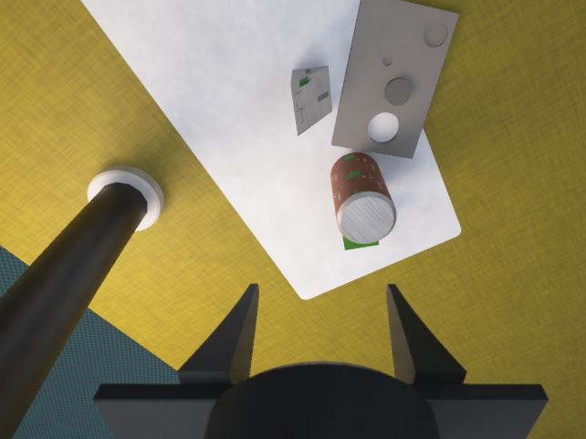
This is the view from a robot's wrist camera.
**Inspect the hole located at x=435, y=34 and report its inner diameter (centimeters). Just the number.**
2.7

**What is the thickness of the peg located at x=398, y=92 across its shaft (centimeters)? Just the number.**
3.1

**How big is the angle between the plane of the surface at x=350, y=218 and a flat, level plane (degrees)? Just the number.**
0

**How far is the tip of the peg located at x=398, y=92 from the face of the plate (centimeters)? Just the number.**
0.6

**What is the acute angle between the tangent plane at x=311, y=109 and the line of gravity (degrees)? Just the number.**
28

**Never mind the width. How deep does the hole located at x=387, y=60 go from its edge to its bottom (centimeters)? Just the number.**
0.3

